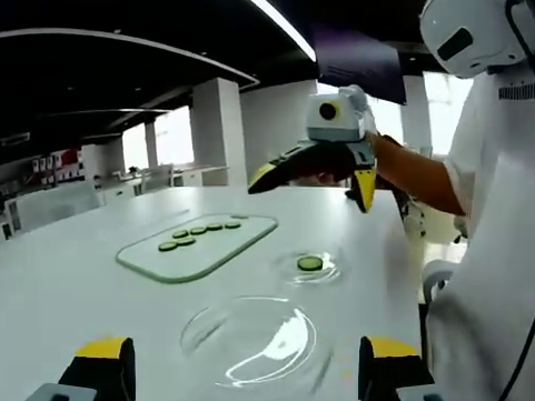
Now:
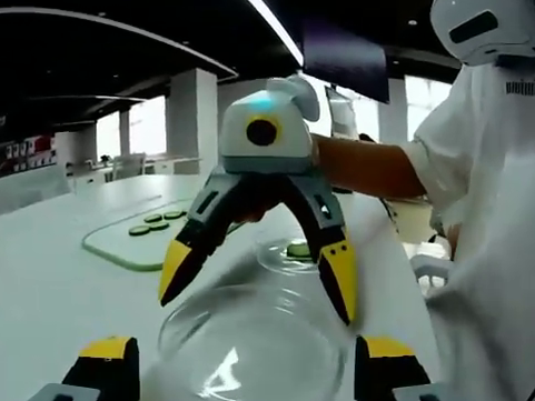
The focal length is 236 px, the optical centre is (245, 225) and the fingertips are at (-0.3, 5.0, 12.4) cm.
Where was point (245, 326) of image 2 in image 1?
[254, 332]
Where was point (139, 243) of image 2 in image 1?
[169, 258]
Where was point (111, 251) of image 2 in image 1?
[143, 265]
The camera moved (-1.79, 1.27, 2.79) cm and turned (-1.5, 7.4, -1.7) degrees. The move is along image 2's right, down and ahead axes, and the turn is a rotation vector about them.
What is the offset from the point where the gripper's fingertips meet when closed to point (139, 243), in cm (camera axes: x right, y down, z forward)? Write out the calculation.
Match in image 1: (169, 258)
Lens distortion: small
Without the rotation = (169, 258) rotated by (1.5, -7.4, 1.7) degrees = (133, 250)
Shift in y = 250 - 243 = 7 px, too small to triangulate
Estimated depth ≈ 28.9 cm
Right of the camera ≈ -14.0 cm
Down from the camera ≈ 2.4 cm
From the fingertips = (right, down, depth) - fingertips = (-14.0, 2.4, 28.9) - (-0.3, 5.0, 12.4) = (-13.7, -2.6, 16.5) cm
If I closed now, would that point be between the fingertips? no
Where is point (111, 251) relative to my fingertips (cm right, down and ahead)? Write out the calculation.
Match in image 1: (143, 265)
Lens distortion: too large to triangulate
Estimated depth ≈ 26.4 cm
Right of the camera ≈ -17.0 cm
Down from the camera ≈ 3.3 cm
From the fingertips = (right, down, depth) - fingertips = (-17.0, 3.3, 26.4) - (-0.3, 5.0, 12.4) = (-16.7, -1.7, 14.0) cm
If I closed now, would that point be between the fingertips? no
